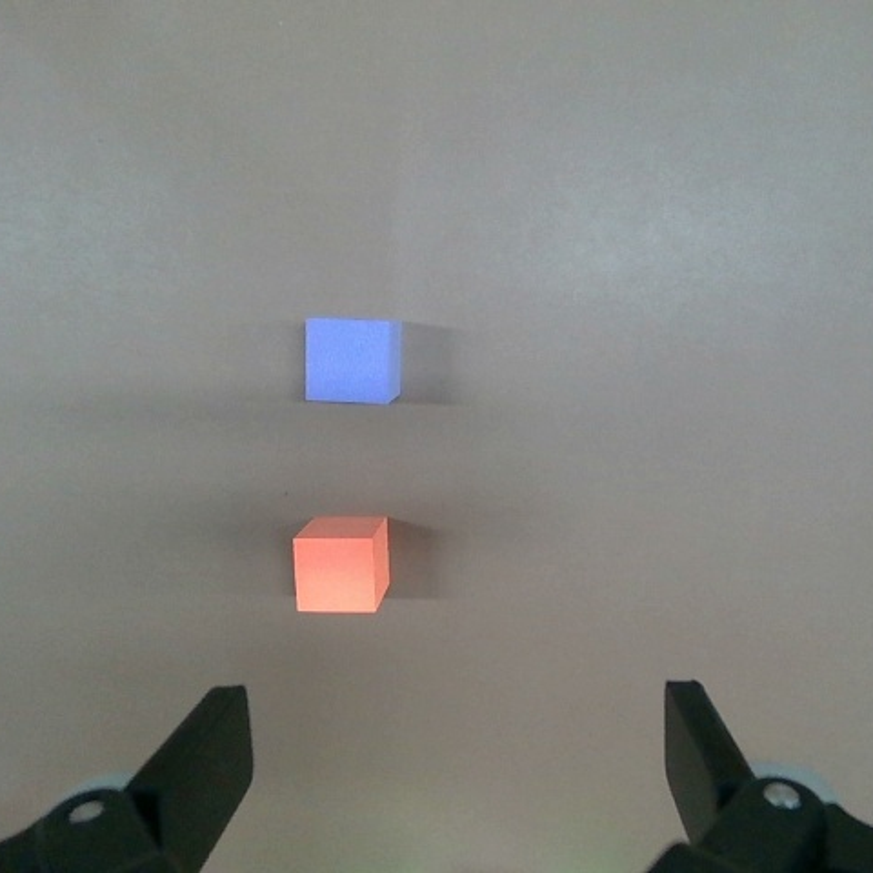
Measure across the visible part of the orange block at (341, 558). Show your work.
Real size ≈ 7.5 cm
Endpoints: (341, 517), (341, 612)
Size in the image = 612 − 517 = 95 px
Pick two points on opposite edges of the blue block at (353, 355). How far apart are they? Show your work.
Real size ≈ 5.9 cm
Endpoints: (353, 321), (353, 402)
Size in the image = 402 − 321 = 81 px
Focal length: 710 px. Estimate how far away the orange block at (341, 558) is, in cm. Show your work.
Depth = focal length × real size / size in the image = 710 × 7.5 / 95 = 56.1 cm
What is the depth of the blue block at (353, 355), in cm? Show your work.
Depth = focal length × real size / size in the image = 710 × 5.9 / 81 = 51.7 cm
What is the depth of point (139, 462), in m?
0.585
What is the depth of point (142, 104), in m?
0.528
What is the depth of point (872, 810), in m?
0.639
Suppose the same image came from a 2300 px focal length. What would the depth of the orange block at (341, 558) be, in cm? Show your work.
Depth = focal length × real size / size in the image = 2300 × 7.5 / 95 = 181.6 cm
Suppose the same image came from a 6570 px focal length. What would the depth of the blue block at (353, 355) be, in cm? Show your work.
Depth = focal length × real size / size in the image = 6570 × 5.9 / 81 = 478.6 cm
